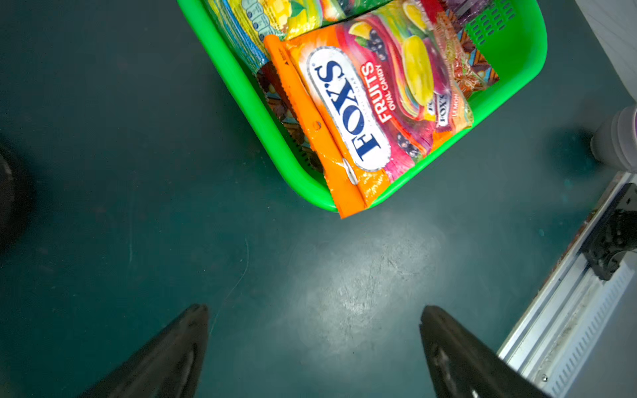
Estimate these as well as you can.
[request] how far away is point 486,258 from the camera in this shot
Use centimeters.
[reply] Roughly 33.5 cm.
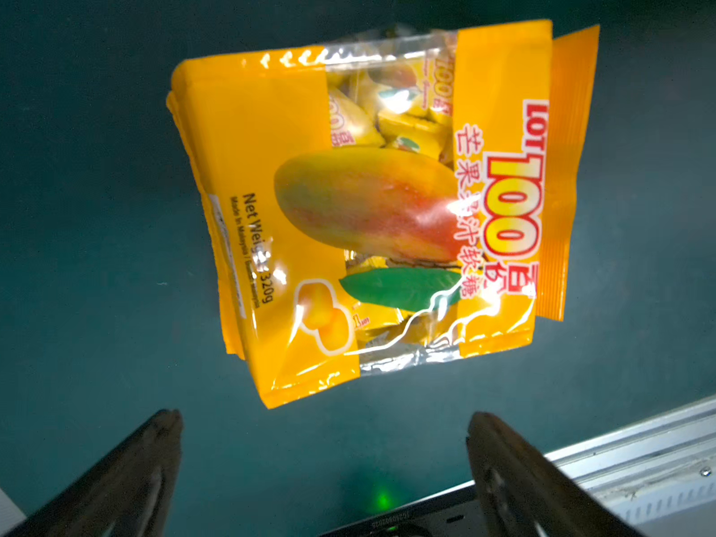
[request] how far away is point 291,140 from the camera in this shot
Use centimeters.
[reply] Roughly 10.8 cm.
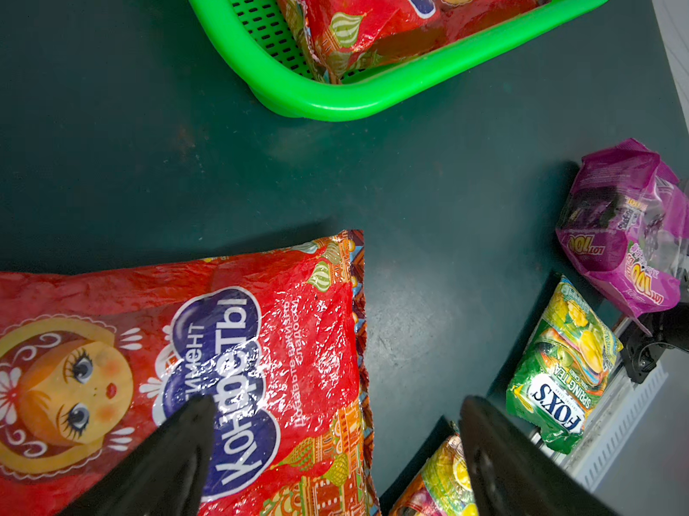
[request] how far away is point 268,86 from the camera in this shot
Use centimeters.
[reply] Roughly 12.8 cm.
